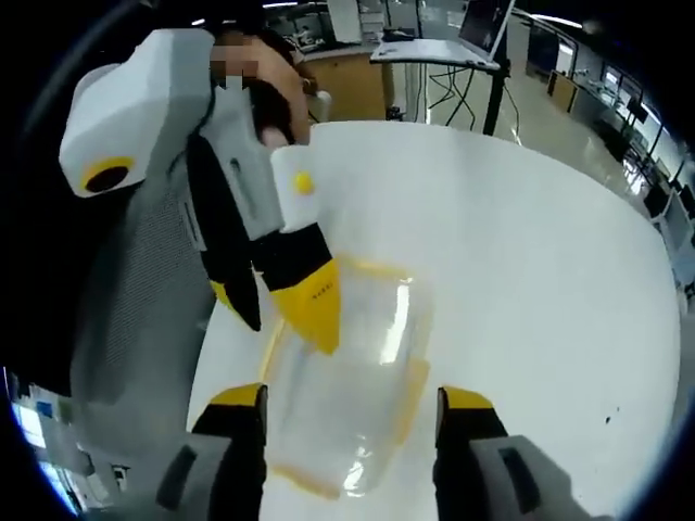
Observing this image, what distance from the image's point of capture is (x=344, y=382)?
209 mm

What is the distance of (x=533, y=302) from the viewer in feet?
0.67

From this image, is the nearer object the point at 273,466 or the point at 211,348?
the point at 273,466

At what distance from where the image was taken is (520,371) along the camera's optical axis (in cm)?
17.8

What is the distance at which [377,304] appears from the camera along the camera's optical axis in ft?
0.78

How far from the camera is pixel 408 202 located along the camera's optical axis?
0.29m

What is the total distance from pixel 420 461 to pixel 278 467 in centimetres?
15.0

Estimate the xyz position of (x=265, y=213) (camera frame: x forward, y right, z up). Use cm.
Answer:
(7.3, -2.9, 2.2)

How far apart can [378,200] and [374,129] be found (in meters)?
0.20

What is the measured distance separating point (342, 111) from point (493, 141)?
132.2 centimetres

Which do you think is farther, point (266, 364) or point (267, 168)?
point (266, 364)

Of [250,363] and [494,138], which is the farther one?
[494,138]

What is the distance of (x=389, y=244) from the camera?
0.864 ft

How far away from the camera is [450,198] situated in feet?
0.92

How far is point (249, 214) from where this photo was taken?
0.08 metres

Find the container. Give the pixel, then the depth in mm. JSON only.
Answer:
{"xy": [348, 380], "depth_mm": 209}

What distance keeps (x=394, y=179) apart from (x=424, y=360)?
9.71 inches

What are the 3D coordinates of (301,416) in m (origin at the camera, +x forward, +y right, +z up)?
(0.199, -0.048, -0.142)
